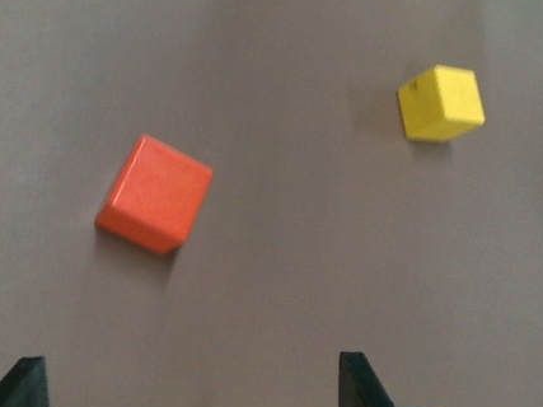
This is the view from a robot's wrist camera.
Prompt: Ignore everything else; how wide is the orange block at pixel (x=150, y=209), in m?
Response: The orange block at pixel (x=150, y=209): about 0.052 metres.

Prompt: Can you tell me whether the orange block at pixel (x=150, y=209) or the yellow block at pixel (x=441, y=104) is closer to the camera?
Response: The orange block.

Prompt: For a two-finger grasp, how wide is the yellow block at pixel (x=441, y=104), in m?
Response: Close to 0.067 metres.

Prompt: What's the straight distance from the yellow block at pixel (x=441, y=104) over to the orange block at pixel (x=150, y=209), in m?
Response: Looks like 0.274 metres.

